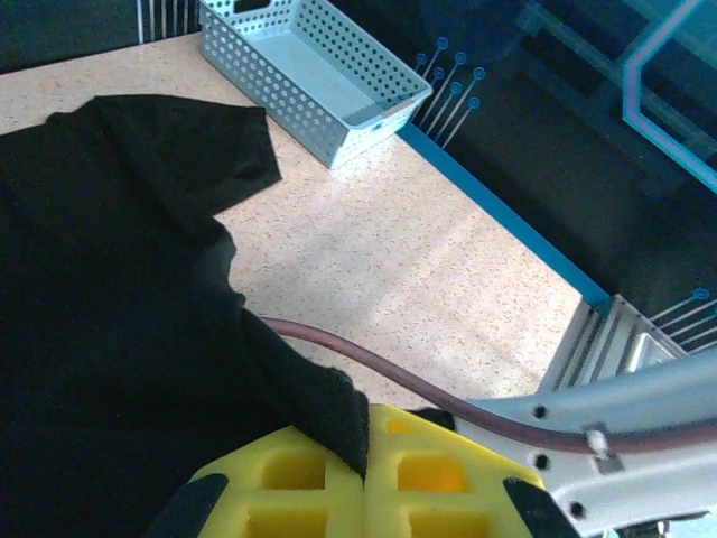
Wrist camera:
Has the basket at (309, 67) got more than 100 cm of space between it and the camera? No.
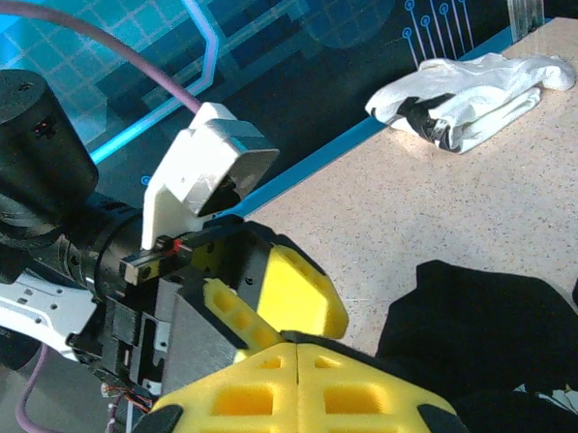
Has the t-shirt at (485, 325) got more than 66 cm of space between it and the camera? No.
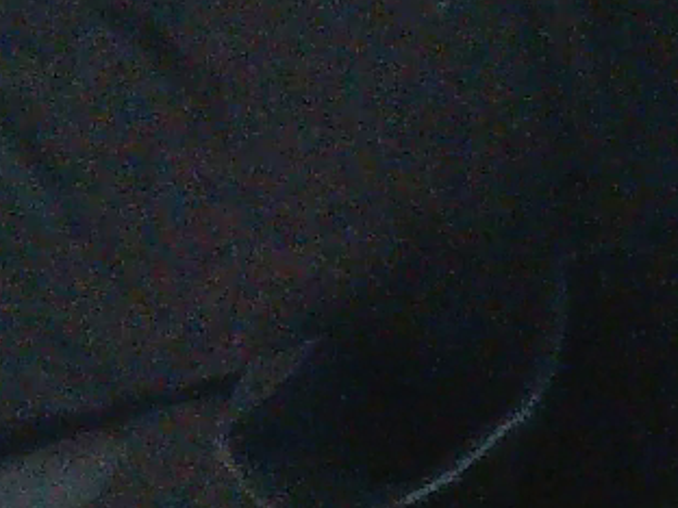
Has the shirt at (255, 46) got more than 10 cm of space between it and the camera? Yes.
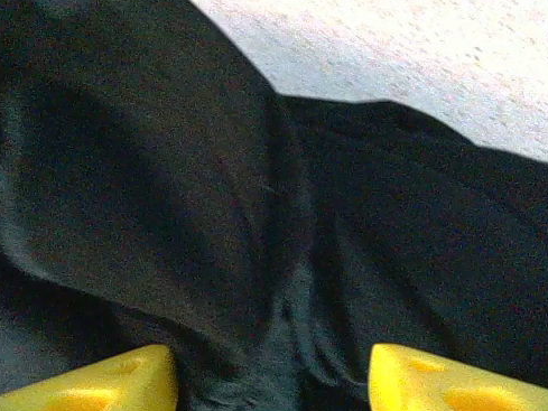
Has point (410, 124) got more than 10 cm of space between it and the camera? Yes.
